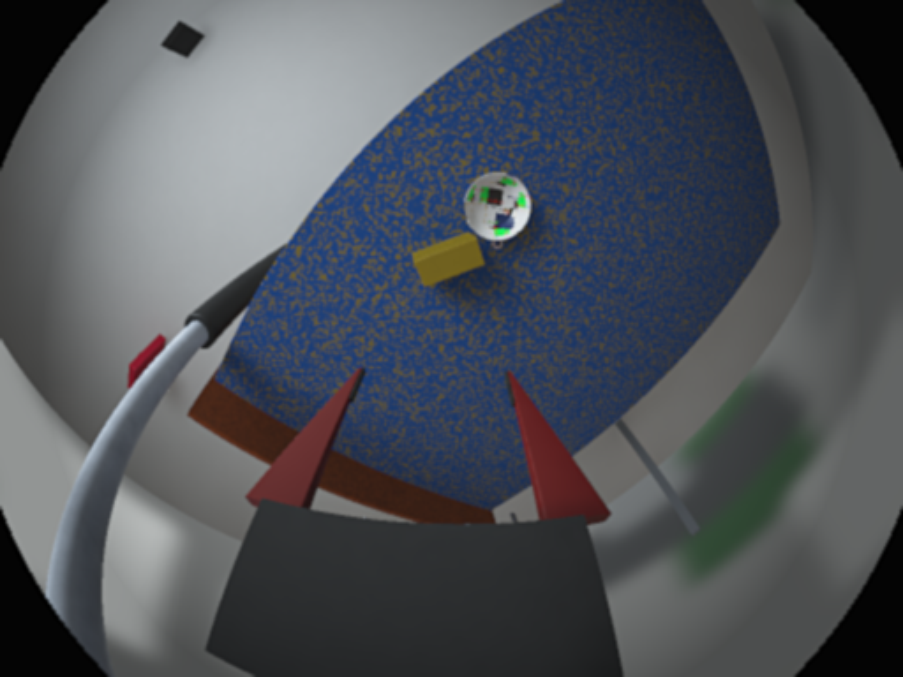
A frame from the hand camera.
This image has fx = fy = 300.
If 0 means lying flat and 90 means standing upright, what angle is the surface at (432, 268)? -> 0°
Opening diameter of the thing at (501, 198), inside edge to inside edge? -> 11.9 cm
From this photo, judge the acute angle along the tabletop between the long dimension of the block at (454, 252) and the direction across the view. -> 19°
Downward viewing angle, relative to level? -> 59°
